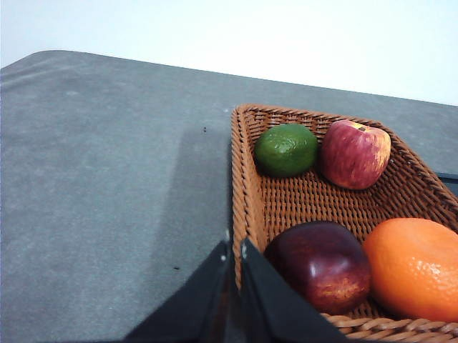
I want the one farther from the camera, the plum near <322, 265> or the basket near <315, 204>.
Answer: basket
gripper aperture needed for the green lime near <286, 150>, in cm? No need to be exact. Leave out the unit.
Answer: 7
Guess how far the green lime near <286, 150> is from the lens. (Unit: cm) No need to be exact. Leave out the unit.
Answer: 34
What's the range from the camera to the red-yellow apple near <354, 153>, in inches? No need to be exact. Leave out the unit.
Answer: 13
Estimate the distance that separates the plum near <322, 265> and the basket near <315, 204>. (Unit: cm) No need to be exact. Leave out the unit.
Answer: 15
